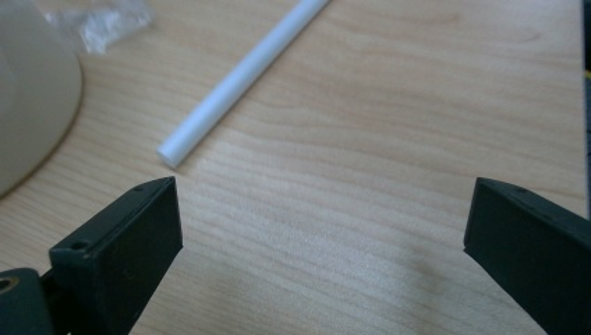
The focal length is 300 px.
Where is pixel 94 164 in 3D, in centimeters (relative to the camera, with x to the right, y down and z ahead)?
(-9.4, -0.1, 14.0)

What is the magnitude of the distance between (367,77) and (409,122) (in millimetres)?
33

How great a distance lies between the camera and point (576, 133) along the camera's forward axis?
136 mm

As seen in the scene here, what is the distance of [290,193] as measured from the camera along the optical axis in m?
0.130

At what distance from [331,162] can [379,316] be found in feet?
0.208

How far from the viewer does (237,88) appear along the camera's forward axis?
5.89 inches

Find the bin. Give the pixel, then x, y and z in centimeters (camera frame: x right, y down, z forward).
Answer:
(32,98), at (-11.1, -2.9, 12.7)

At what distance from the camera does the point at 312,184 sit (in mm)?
131

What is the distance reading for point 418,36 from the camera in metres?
0.167

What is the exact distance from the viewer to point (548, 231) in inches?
2.55

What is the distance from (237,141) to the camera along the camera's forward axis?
0.142m

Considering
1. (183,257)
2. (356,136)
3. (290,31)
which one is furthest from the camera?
(290,31)

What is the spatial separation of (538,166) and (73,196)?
20.4cm

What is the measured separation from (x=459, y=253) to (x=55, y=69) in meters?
0.194

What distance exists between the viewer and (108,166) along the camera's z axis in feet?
0.457

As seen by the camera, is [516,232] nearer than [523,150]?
Yes

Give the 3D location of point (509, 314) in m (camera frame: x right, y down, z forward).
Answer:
(0.076, 0.052, 0.106)

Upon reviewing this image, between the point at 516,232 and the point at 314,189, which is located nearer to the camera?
the point at 516,232
